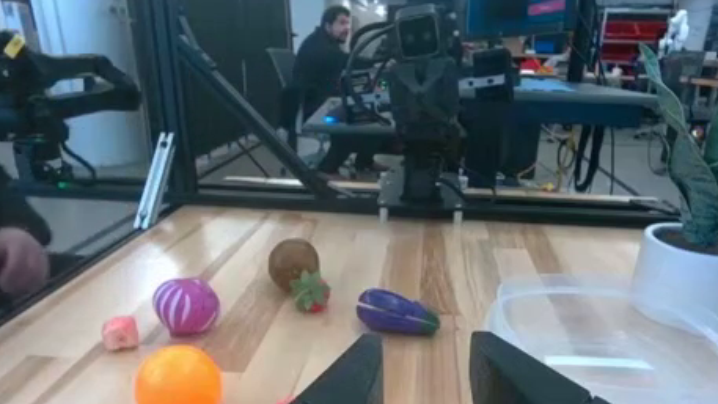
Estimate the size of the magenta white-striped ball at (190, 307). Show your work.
Physical span ~ 5.1 cm
Opposite edges: (154, 307), (219, 307)
Span in the image = 219 - 154 = 65 px
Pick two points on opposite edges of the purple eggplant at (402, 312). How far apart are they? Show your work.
Physical span ~ 7.0 cm
Opposite edges: (357, 308), (436, 315)
Span in the image = sqrt((436 - 357)**2 + (315 - 308)**2) = 79 px
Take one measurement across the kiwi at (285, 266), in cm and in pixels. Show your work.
Physical span ~ 5.1 cm
Opposite edges: (270, 277), (312, 247)
Span in the image = sqrt((312 - 270)**2 + (277 - 247)**2) = 52 px
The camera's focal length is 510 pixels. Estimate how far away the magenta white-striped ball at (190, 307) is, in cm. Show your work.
Distance from the camera = focal length * physical span / span in the image = 510 * 5.1 / 65 = 40.0 cm
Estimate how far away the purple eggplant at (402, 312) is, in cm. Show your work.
Distance from the camera = focal length * physical span / span in the image = 510 * 7.0 / 79 = 45.2 cm
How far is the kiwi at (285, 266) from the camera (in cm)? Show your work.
Distance from the camera = focal length * physical span / span in the image = 510 * 5.1 / 52 = 50.0 cm
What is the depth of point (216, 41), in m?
3.568
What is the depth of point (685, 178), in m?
0.447
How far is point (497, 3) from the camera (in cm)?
109.6
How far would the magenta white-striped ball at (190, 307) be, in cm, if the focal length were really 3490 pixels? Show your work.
Distance from the camera = focal length * physical span / span in the image = 3490 * 5.1 / 65 = 273.8 cm
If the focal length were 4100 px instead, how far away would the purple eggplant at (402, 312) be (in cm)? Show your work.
Distance from the camera = focal length * physical span / span in the image = 4100 * 7.0 / 79 = 363.3 cm
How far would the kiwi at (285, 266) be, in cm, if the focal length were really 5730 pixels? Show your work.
Distance from the camera = focal length * physical span / span in the image = 5730 * 5.1 / 52 = 562.0 cm
